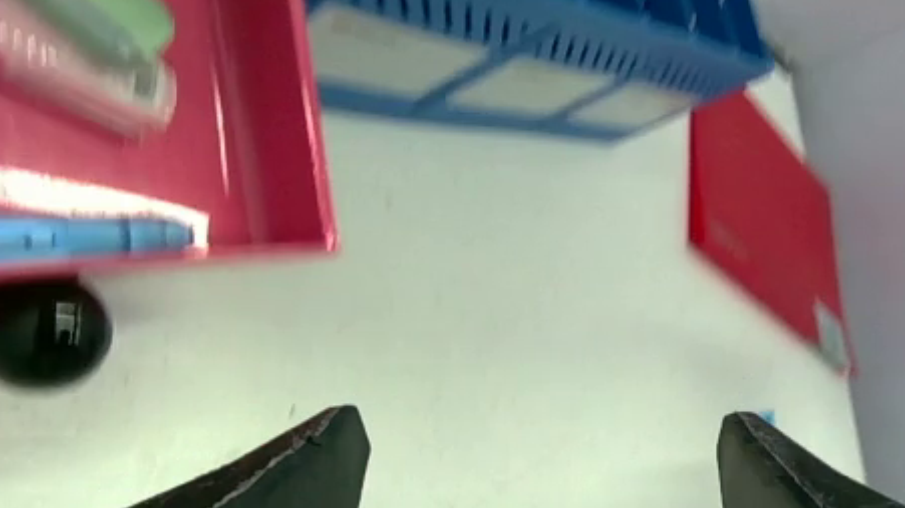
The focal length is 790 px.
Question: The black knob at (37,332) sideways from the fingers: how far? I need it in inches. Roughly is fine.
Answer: 5 in left.

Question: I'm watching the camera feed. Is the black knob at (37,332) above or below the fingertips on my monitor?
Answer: Above.

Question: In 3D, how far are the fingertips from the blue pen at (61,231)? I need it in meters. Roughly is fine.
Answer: About 0.14 m.

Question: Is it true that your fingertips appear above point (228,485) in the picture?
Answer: Yes.

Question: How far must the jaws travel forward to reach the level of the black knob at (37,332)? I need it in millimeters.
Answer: About 36 mm.

